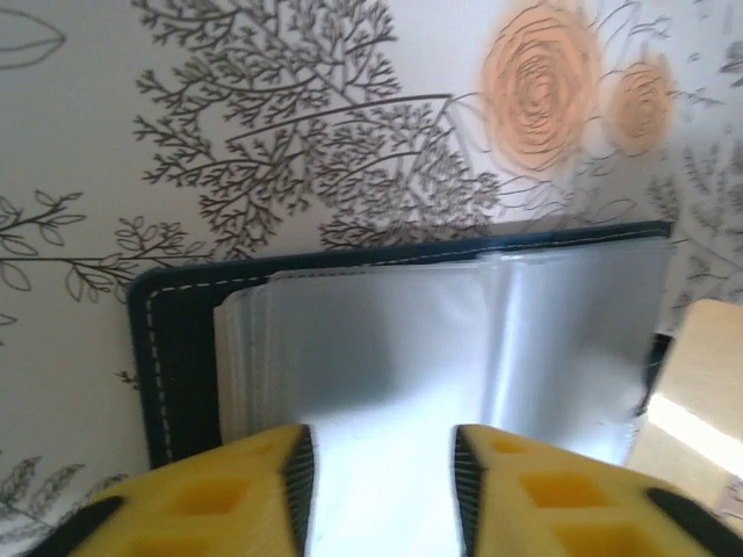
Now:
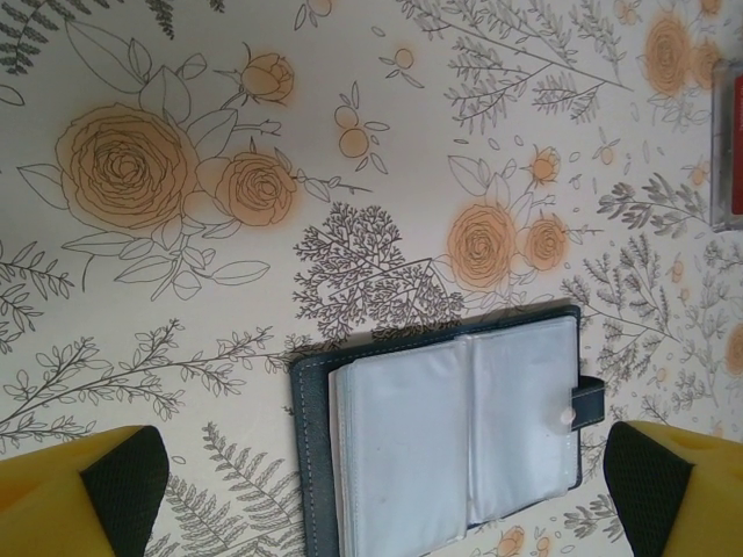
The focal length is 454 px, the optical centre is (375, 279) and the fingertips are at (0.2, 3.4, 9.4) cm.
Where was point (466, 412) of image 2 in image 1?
[484, 387]
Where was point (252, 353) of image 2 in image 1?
[28, 252]
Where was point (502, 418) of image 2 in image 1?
[539, 399]
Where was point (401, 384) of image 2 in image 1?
[373, 331]
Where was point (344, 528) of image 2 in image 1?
out of view
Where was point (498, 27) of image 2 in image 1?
out of view
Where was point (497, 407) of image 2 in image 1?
[534, 383]
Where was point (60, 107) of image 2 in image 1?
out of view
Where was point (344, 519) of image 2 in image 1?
out of view
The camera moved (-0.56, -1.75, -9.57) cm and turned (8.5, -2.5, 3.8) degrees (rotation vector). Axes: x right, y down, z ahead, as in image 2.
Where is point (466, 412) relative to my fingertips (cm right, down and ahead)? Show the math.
In image 1: (484, 387)
Lens distortion: small
Without the rotation = (484, 387) rotated by (-8.5, 2.5, -3.8) degrees = (521, 454)
Disparity in x = 521 - 466 = 55 px
Pixels from centre = 521 - 375 = 146 px
Depth = (focal length * move right - pixels from centre * move ahead) / disparity = (454 * (-0.56) - 146 * (-9.57)) / 55 = (-254.24 - (-1397.22)) / 55 = 1142.98 / 55 = 20.8 cm
Right of the camera = (x - centre x) * depth / focal length = (466 - 375) * 20.8 / 454 = 4.2 cm
Down from the camera = (y - centre y) * depth / focal length = (412 - 279) * 20.8 / 454 = 6.1 cm
From the fingertips = (right, down, depth) - fingertips = (4.2, 6.1, 20.8) - (0.2, 3.4, 9.4) = (4.0, 2.7, 11.4) cm
Between the fingers? no
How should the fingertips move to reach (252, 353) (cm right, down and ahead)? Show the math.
In image 1: (28, 252)
Lens distortion: small
Without the rotation = (28, 252) rotated by (-8.5, 2.5, -3.8) degrees = (58, 341)
Disparity in x = 58 - 252 = -194 px
Pixels from centre = 58 - 375 = -317 px
Depth = (focal length * move right - pixels from centre * move ahead) / disparity = (454 * (-0.56) - (-317) * (-9.57)) / (-194) = (-254.24 - 3033.69) / (-194) = -3287.93 / (-194) = 16.9 cm
Right of the camera = (x - centre x) * depth / focal length = (252 - 375) * 16.9 / 454 = -4.6 cm
Down from the camera = (y - centre y) * depth / focal length = (353 - 279) * 16.9 / 454 = 2.8 cm
From the fingertips = (right, down, depth) - fingertips = (-4.6, 2.8, 16.9) - (0.2, 3.4, 9.4) = (-4.8, -0.6, 7.5) cm
Between the fingers? no
